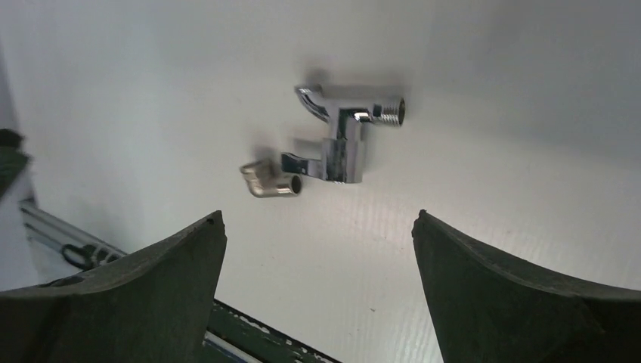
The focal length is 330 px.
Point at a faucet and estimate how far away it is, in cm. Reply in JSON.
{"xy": [343, 113], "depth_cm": 21.7}
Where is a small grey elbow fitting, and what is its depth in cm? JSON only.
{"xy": [267, 185], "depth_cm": 26.0}
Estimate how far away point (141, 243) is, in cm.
41.1
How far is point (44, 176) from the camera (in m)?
0.500
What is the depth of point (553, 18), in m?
0.163
